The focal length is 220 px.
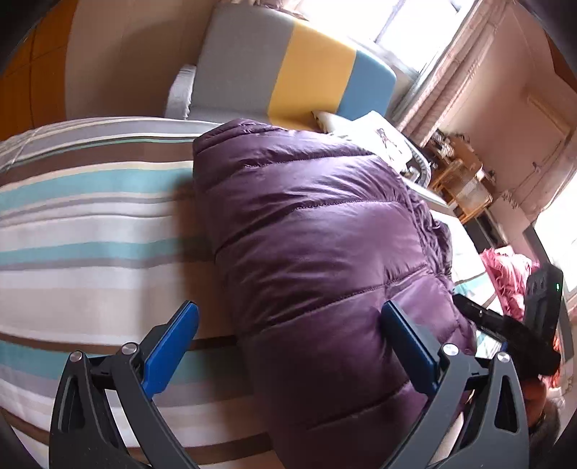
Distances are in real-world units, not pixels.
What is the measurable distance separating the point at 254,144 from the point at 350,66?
1171 millimetres

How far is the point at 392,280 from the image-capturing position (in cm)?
13.4

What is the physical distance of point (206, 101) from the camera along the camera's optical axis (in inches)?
32.50

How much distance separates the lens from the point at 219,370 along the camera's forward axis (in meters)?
0.14

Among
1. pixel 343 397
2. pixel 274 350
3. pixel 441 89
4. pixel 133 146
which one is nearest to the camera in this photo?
pixel 343 397

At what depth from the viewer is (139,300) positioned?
0.479 feet

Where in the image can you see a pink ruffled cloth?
[505,274]

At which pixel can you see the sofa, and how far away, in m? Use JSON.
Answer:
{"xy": [288, 83], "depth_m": 0.887}

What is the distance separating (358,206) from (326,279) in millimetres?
69

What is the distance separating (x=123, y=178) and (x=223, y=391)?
24.8 centimetres

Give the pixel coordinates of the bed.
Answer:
(90, 231)

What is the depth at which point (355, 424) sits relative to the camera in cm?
7.9

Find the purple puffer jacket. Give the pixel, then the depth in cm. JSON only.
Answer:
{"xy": [317, 245], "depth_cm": 13.0}

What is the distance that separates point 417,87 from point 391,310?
6.073 feet

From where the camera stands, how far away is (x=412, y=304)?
0.13m

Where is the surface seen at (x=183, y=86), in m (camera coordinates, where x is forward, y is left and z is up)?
(0.517, 0.330, 0.490)

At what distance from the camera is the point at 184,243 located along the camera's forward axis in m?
0.19

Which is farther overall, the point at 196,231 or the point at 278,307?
the point at 196,231

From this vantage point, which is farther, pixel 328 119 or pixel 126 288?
pixel 328 119

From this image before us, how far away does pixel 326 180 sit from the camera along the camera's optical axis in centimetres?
16.7

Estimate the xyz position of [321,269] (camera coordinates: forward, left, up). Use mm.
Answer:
(122, -19, -16)
